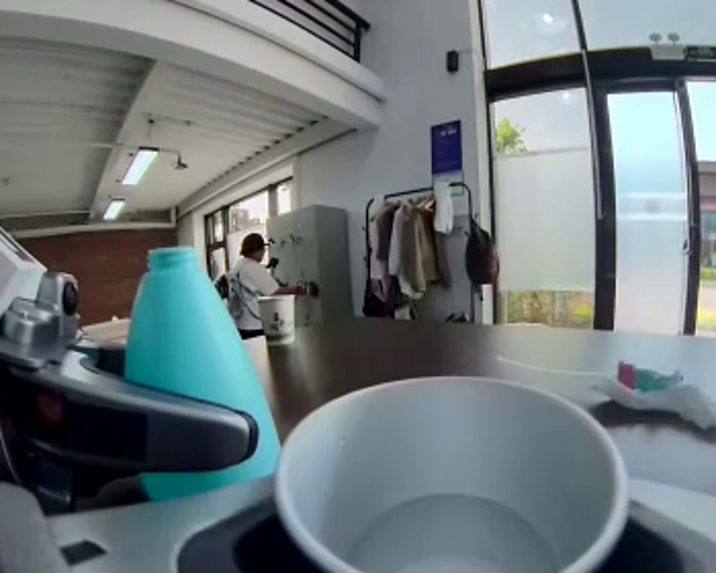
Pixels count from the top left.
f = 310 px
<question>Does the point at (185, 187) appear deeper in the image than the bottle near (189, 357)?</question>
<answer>yes</answer>
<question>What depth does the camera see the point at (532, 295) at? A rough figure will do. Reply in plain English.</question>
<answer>I'd say 2.4m.</answer>
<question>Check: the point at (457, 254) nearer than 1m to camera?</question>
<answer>no</answer>
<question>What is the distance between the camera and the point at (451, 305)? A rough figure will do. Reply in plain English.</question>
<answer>It's about 2.5m away.</answer>
